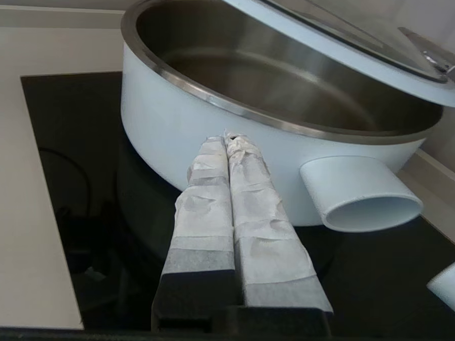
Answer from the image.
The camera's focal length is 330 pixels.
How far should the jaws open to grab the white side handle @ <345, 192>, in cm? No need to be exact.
7
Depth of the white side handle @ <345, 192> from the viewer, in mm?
208
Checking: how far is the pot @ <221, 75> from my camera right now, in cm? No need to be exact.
46
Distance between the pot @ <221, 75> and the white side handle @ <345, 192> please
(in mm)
297
